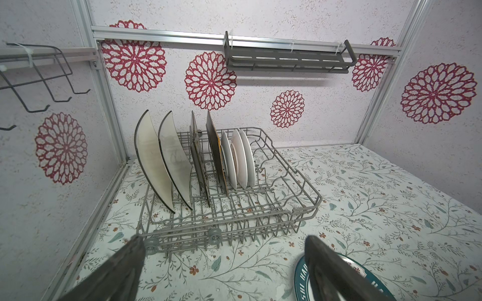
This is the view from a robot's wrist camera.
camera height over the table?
0.389 m.

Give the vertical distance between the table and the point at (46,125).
0.234 m.

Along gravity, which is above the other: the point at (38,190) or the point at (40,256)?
The point at (38,190).

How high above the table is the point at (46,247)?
0.022 m.

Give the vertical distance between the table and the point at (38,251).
0.031 m.

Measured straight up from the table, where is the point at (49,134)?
0.214 m.

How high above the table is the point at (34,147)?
0.207 m.

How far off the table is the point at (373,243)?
0.000 m.

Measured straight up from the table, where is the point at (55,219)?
0.049 m.

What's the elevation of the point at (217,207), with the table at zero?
0.000 m.

